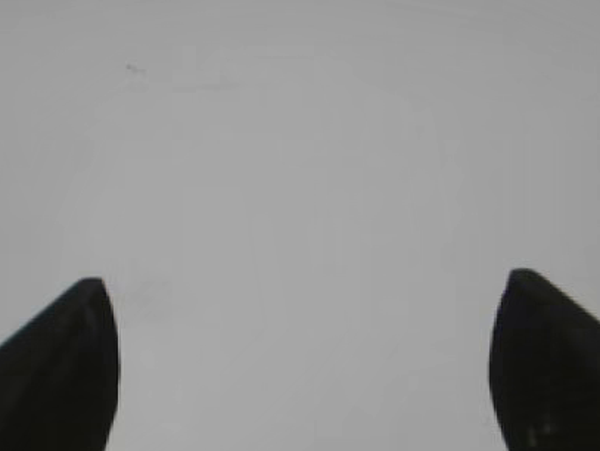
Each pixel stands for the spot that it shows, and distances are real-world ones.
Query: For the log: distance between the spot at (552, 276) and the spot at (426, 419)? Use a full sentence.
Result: As the crow flies, the spot at (552, 276) to the spot at (426, 419) is 101 millimeters.
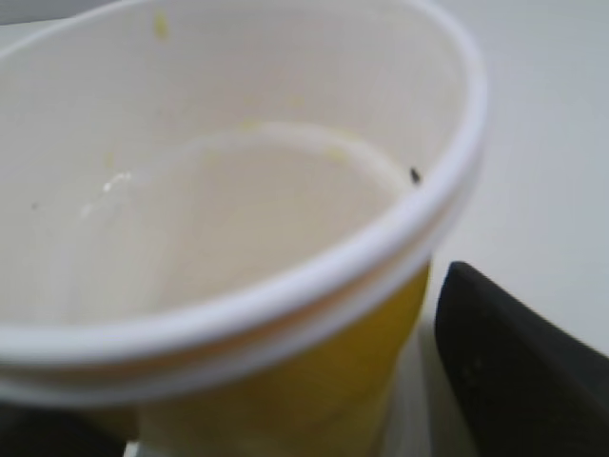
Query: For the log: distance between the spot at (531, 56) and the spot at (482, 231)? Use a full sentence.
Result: As the crow flies, the spot at (531, 56) to the spot at (482, 231) is 103 millimeters.
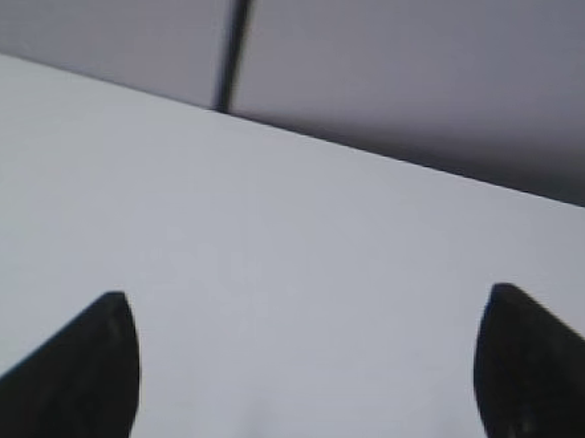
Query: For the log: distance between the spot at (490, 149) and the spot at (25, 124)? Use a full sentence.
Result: As the crow flies, the spot at (490, 149) to the spot at (25, 124) is 215 millimeters.
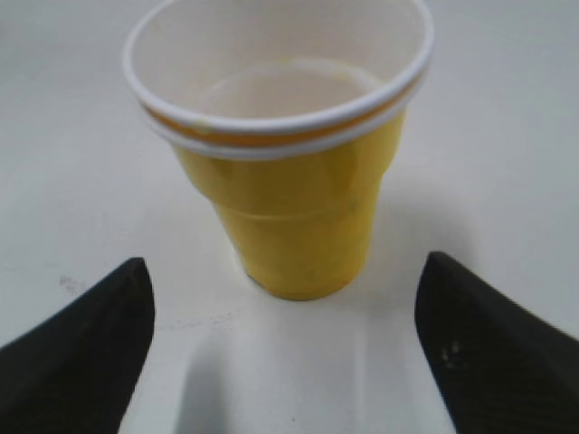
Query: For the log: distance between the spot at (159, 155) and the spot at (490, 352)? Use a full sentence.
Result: As the crow flies, the spot at (159, 155) to the spot at (490, 352) is 163 millimeters.
